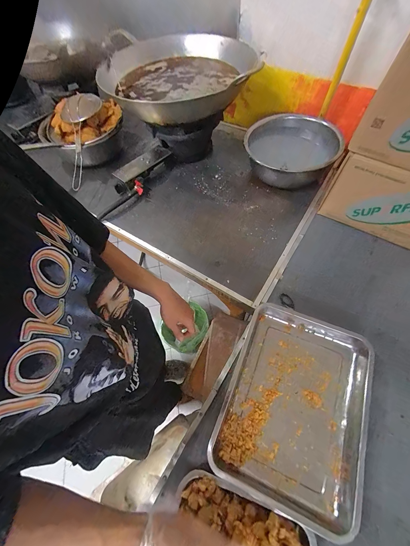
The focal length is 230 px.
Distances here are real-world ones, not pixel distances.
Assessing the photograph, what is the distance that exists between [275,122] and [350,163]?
460 millimetres

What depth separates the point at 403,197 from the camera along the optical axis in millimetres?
619

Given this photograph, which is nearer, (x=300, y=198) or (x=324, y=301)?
(x=324, y=301)

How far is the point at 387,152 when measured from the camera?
56.9cm

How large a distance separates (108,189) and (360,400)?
3.715 feet

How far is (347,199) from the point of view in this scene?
715mm

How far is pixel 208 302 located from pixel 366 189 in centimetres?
105.5

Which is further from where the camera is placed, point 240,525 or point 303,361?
point 303,361

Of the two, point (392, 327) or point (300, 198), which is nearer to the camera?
point (392, 327)

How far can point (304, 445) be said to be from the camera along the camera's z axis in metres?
0.50

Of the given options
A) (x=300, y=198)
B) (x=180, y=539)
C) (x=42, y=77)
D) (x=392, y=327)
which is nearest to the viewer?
(x=180, y=539)

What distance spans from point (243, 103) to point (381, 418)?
52.44 inches

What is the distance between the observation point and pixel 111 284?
34.3cm

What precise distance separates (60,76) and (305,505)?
170.2 centimetres

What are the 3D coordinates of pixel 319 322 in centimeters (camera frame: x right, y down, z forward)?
(29.3, 12.7, 58.4)

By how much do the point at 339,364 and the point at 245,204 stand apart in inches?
23.20

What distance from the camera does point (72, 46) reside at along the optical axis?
968 millimetres

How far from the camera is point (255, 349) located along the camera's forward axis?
602mm

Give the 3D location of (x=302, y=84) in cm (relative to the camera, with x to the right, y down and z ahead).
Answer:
(39.7, -77.0, 93.5)

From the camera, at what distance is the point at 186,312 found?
56.7 centimetres

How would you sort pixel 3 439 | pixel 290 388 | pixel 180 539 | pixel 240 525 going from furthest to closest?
pixel 290 388 → pixel 240 525 → pixel 180 539 → pixel 3 439

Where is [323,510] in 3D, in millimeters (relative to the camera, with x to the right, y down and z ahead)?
(229, 458, 441)

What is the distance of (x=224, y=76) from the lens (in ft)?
2.82
